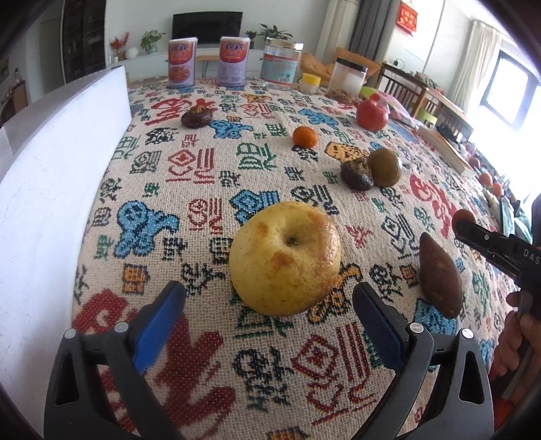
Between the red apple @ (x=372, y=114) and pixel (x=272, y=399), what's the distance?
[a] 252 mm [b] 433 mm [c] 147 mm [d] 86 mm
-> [b]
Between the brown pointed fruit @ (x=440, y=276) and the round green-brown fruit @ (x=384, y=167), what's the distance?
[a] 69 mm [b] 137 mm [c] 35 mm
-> [b]
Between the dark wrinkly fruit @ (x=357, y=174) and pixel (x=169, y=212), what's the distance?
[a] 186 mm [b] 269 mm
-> [a]
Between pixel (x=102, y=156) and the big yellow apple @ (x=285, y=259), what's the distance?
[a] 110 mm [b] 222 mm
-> [b]
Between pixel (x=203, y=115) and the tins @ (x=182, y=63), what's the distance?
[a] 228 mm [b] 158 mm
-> [a]
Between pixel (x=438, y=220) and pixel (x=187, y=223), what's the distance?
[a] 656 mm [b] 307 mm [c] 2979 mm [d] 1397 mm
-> [b]
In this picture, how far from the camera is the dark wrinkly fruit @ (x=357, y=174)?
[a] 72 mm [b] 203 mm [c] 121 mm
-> [b]
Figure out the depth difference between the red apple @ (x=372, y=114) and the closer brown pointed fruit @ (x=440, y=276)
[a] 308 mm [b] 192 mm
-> [b]
